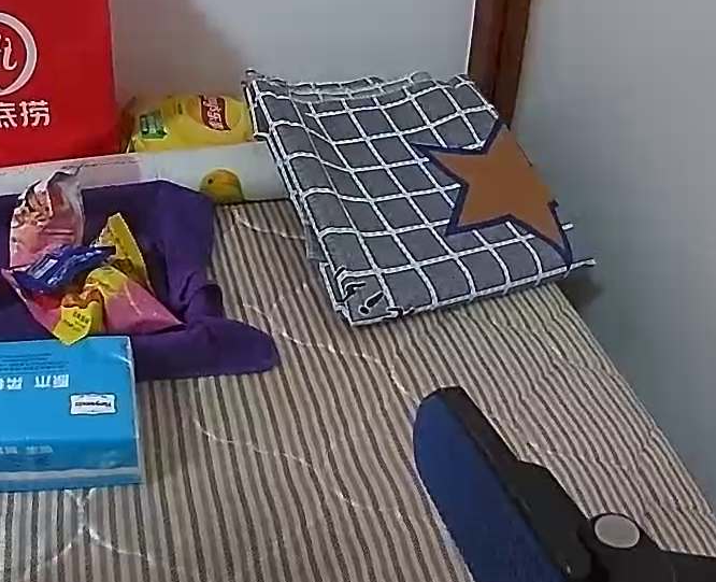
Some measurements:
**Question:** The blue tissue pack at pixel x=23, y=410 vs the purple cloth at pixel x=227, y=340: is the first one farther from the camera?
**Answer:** No

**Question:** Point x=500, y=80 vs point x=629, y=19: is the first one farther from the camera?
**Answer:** Yes

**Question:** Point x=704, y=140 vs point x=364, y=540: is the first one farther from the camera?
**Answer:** Yes

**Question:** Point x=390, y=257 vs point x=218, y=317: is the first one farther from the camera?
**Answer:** Yes

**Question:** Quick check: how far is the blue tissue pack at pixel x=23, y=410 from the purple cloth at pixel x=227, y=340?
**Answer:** 6.3 inches

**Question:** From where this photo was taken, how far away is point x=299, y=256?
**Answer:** 23.5 inches

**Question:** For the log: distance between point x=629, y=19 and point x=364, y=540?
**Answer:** 21.1 inches

